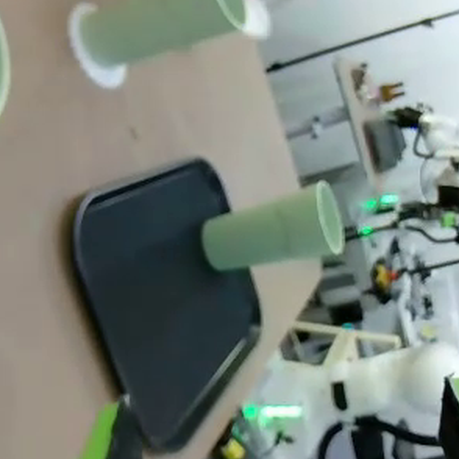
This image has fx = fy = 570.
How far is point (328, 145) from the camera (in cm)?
292.4
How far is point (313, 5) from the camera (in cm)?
272.3
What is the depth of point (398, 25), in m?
2.664
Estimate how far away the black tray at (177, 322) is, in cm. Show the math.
Physical size ≈ 26.3 cm
Edges: (133, 180), (206, 411)
Size in pixels = √((206 − 133)² + (411 − 180)²) = 242 px
Distance from the camera = focal length × physical size ÷ size in pixels = 570 × 26.3 ÷ 242 = 61.9 cm
